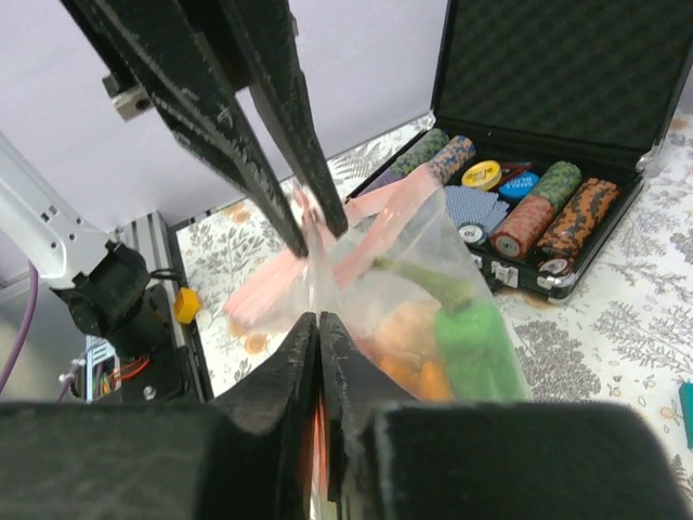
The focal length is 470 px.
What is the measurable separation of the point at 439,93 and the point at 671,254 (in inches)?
14.60

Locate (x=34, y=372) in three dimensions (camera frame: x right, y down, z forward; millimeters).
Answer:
(-408, 146, 584)

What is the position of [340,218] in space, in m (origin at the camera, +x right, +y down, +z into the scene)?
(-0.002, -0.014, 0.157)

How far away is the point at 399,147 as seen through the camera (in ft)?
2.48

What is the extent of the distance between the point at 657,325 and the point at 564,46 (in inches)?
13.71

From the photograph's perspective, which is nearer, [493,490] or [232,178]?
[493,490]

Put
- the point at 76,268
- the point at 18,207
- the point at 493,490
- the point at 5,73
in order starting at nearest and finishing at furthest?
1. the point at 493,490
2. the point at 18,207
3. the point at 76,268
4. the point at 5,73

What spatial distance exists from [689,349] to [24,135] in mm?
842

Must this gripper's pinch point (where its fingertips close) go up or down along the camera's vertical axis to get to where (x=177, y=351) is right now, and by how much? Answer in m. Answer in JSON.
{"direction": "down", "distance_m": 0.088}

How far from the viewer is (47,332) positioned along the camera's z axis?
2.088ft

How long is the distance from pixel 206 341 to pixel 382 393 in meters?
0.51

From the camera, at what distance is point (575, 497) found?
0.100ft

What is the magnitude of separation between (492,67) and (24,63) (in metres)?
0.63

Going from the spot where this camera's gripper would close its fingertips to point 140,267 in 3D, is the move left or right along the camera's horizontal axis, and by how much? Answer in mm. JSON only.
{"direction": "left", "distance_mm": 216}

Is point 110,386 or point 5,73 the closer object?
point 110,386

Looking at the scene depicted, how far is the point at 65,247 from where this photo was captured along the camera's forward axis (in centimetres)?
42.9

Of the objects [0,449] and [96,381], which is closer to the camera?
[0,449]

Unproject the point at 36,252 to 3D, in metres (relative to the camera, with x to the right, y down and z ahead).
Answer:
(-0.292, -0.007, 0.422)

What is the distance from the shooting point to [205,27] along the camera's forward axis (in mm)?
133

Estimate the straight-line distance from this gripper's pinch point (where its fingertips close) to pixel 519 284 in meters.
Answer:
0.38

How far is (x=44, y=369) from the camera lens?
0.58 m

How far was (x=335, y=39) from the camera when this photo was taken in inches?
29.97

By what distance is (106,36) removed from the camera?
0.15 m

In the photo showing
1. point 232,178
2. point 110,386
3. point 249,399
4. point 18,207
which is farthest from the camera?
point 110,386

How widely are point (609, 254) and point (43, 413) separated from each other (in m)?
0.56

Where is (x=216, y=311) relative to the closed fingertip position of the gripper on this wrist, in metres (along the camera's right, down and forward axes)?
(-0.157, 0.045, 0.437)

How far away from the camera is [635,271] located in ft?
1.58
